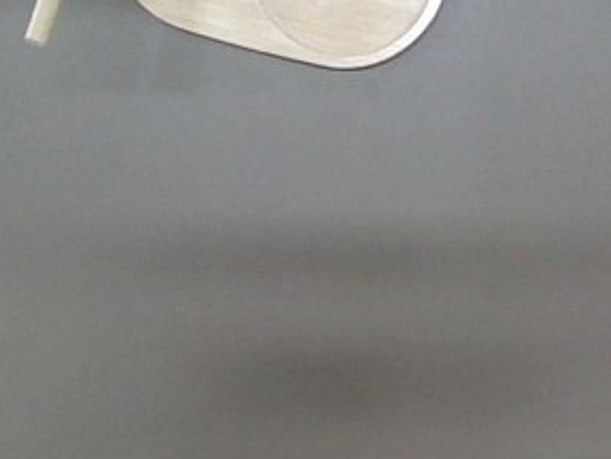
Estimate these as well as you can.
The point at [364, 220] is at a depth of 57.7 centimetres.
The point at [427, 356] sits 59.0 centimetres from the camera.
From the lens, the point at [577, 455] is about 59.2 centimetres away.
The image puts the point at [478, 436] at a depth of 59.6 centimetres.
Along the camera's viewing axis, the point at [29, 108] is 58.6 centimetres out.
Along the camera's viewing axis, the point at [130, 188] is 58.9 centimetres out.
